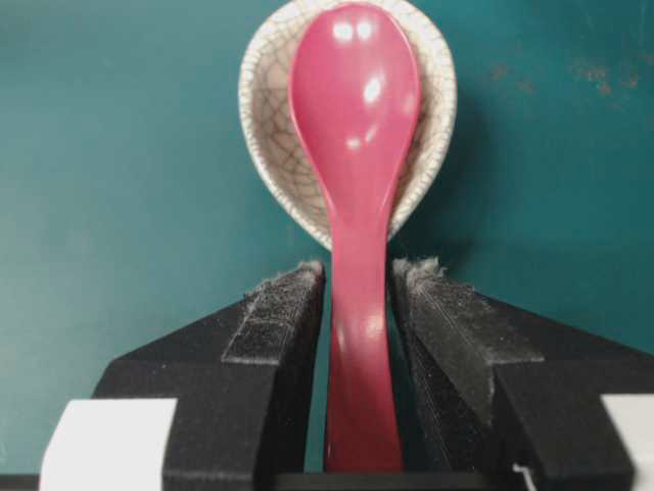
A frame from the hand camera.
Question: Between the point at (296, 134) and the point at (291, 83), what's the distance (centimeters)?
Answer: Approximately 1.6 cm.

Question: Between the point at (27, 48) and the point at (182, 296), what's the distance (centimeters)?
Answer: Approximately 11.6 cm.

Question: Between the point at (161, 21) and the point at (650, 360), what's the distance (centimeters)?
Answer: Approximately 20.8 cm.

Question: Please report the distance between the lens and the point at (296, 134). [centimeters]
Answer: 19.4 cm, roughly.

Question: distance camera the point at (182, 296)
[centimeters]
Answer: Roughly 19.4 cm.

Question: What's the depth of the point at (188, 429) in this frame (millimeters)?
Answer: Roughly 79 mm.

